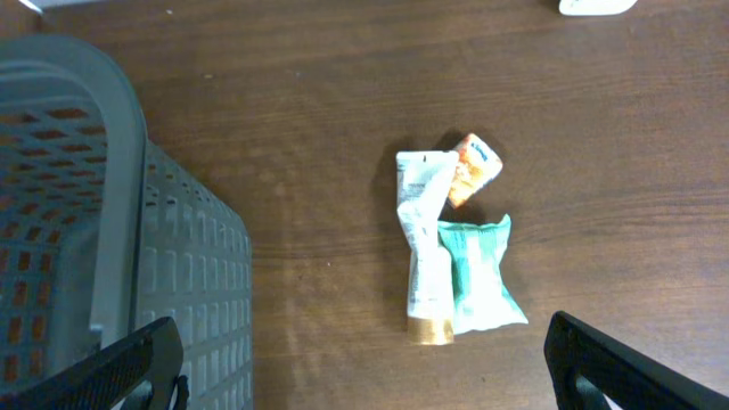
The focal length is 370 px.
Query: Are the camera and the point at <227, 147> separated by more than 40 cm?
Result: yes
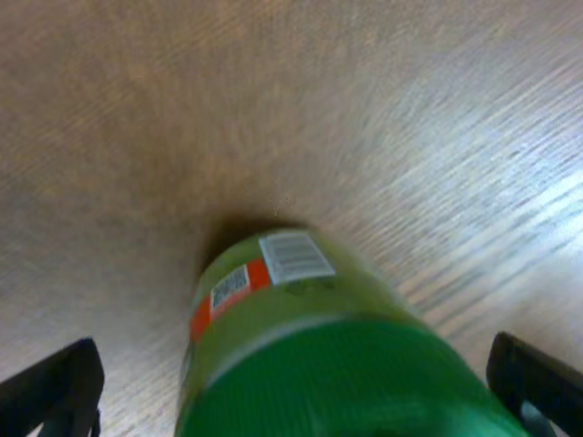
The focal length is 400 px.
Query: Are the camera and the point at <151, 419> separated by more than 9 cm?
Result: yes
